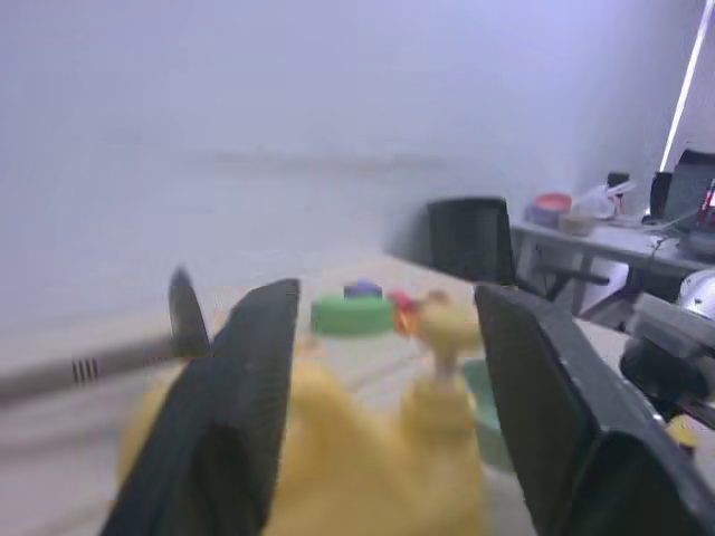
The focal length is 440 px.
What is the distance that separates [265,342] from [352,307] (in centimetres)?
54.6

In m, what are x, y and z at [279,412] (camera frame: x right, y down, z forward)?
(-0.014, 0.027, 0.082)

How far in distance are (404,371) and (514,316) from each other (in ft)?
1.59

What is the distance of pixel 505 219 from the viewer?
4.133 ft

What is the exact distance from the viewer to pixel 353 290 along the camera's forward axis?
27.40 inches

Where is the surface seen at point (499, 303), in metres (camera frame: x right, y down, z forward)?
(0.029, 0.007, 0.089)

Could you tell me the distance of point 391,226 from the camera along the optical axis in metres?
1.01

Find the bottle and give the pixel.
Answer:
(370, 459)

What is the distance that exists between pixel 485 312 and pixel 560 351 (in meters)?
0.03

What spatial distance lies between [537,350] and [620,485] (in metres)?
0.02

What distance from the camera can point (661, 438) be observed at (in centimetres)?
6.3

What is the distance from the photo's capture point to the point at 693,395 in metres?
0.27

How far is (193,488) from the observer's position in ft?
0.21

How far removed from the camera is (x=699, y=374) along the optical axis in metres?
0.27

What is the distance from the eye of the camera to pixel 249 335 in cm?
7.7
